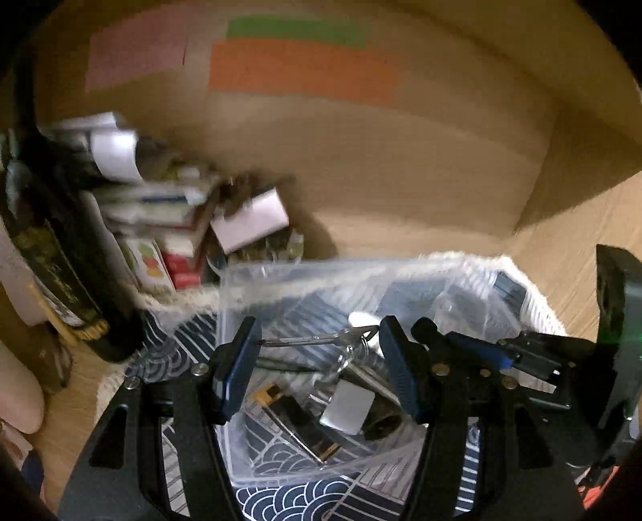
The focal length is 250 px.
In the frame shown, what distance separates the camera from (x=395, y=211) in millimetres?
325

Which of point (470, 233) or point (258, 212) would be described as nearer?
point (258, 212)

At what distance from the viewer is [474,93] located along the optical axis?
21.3 centimetres

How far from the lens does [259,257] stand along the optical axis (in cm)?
23.8

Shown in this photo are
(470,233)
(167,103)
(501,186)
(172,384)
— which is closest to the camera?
(172,384)

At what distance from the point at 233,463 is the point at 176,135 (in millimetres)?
316

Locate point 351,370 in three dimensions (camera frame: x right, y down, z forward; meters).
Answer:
(0.026, 0.096, 0.197)

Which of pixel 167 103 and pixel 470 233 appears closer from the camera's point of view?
pixel 167 103

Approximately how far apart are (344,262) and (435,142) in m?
0.200

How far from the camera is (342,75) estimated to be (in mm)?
203

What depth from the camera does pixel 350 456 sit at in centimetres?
14.4

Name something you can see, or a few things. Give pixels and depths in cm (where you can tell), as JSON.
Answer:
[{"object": "white cube", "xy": [348, 404], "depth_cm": 15.0}, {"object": "clear plastic bin", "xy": [280, 277]}, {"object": "cardboard wall", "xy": [361, 132], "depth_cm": 24.8}, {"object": "dark wine bottle", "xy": [53, 248]}, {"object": "blue wave-patterned cloth", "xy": [305, 496]}, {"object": "ring", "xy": [353, 338]}]

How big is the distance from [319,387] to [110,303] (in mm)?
196

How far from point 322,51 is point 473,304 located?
357 mm

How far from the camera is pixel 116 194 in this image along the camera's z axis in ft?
0.479

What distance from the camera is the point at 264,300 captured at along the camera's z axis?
0.775 ft

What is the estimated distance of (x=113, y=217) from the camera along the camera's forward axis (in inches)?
5.51

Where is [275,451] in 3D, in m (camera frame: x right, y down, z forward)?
(-0.034, 0.145, 0.142)
